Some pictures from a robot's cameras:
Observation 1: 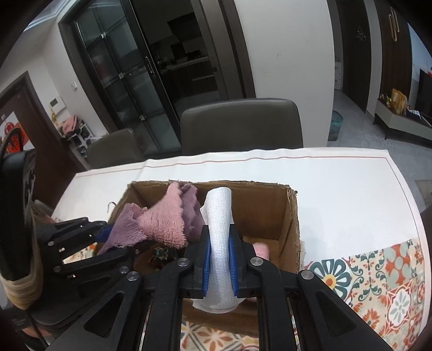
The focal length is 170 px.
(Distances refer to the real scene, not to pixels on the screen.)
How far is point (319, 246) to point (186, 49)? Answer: Around 373.2 cm.
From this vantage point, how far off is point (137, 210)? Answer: I'd say 14.8 cm.
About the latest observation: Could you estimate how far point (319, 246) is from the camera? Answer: Somewhere near 24.5 cm.
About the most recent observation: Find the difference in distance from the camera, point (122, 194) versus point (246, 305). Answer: By about 26.4 cm.
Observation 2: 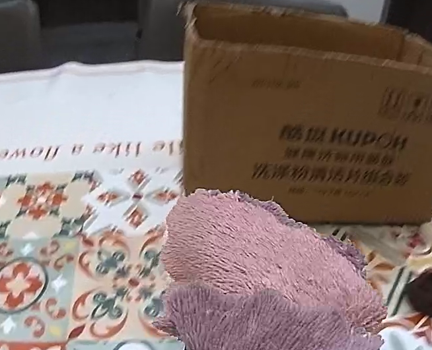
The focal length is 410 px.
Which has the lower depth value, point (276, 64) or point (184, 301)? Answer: That would be point (184, 301).
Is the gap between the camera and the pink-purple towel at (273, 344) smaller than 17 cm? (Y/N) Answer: Y
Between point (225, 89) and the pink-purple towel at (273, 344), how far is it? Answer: I get 20.9 cm.
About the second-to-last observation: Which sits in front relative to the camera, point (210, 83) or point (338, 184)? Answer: That would be point (338, 184).
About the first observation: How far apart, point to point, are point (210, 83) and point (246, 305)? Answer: Straight line: 328.4 cm.
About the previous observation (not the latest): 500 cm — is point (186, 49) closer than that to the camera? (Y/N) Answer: Y
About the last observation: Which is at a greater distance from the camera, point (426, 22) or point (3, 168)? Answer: Farther: point (426, 22)
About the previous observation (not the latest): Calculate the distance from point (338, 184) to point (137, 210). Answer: That's roughly 39.0 cm.
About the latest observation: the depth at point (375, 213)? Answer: 34.0 cm.
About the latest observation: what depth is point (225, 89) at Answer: Around 26.8 cm.
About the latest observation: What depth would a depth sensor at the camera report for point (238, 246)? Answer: Depth: 12.5 cm.
